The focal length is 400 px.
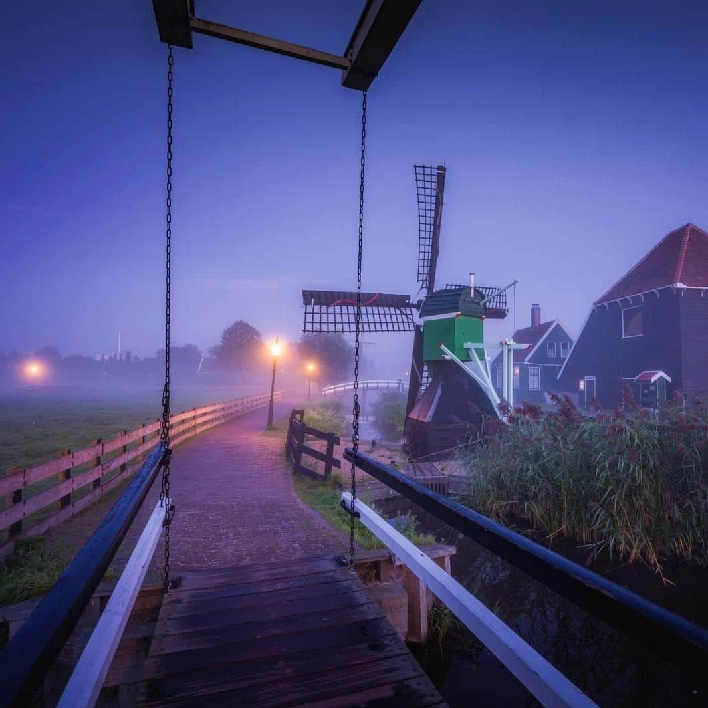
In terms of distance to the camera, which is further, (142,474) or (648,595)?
(648,595)

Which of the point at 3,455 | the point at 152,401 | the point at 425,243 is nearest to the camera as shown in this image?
the point at 3,455

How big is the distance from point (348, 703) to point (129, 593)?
1.30 metres

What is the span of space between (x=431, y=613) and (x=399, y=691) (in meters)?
2.67

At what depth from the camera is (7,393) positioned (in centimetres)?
5909

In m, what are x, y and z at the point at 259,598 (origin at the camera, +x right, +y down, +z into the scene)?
(-0.74, 1.92, 3.14)

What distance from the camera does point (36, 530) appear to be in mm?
5515

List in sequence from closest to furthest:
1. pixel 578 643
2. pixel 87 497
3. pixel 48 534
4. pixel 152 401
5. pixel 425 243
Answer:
pixel 578 643 < pixel 48 534 < pixel 87 497 < pixel 425 243 < pixel 152 401

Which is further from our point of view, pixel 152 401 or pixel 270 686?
pixel 152 401

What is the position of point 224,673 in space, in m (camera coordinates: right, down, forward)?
(-0.75, 1.85, 2.31)

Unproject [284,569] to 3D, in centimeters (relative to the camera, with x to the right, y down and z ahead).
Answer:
(-64, 197, 366)

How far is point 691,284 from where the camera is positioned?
17.9 meters

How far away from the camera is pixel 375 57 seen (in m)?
2.66

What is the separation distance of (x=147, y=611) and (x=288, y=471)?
7034 mm

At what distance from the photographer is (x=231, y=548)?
532cm

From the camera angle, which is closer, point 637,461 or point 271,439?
point 637,461

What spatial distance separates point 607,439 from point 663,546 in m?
1.63

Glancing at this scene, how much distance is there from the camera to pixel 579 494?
6459mm

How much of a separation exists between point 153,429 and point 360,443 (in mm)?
7544

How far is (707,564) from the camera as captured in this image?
18.5 ft

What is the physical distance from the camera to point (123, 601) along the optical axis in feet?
6.84

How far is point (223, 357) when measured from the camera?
72813mm

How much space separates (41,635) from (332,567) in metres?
3.05
